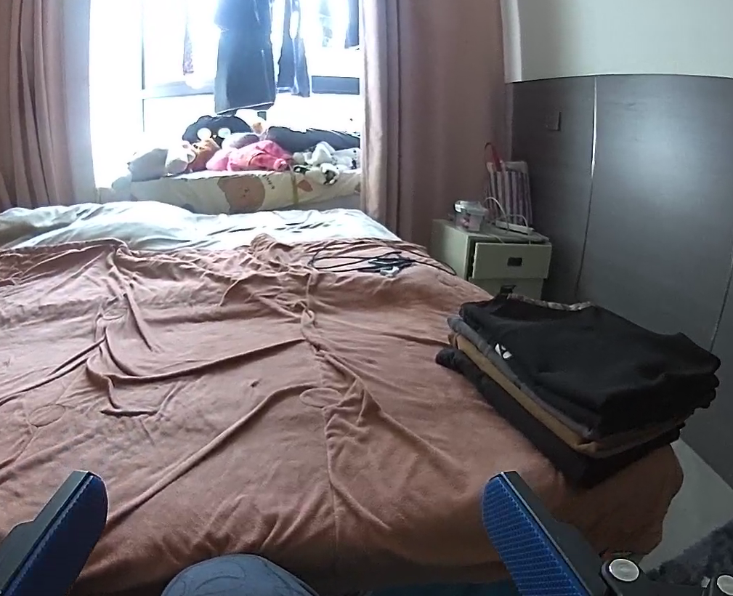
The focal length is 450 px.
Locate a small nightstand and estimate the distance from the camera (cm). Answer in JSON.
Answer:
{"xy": [504, 253], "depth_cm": 192.2}

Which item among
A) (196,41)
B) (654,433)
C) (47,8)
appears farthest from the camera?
(196,41)

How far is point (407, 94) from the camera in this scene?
6.317 ft

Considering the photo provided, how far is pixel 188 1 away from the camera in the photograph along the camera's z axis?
192.1cm

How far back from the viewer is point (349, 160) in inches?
86.61

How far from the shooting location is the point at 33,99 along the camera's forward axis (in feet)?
4.537

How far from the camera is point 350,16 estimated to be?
6.863 feet

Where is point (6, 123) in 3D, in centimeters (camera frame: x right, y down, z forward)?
(-146.8, -80.8, 135.6)

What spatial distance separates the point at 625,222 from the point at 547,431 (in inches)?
65.71

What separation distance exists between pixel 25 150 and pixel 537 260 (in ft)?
7.652

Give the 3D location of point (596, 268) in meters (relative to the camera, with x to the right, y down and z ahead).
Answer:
(0.996, -0.147, 1.773)

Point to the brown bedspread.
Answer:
(184, 395)

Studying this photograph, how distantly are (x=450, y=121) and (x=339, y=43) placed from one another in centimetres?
73.9

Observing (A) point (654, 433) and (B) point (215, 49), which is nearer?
(A) point (654, 433)

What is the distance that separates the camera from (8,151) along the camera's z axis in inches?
55.25

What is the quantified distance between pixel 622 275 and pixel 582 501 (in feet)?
5.491

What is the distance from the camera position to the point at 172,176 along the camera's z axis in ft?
6.008

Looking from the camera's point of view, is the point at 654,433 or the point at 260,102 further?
the point at 260,102

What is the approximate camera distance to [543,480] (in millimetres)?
256
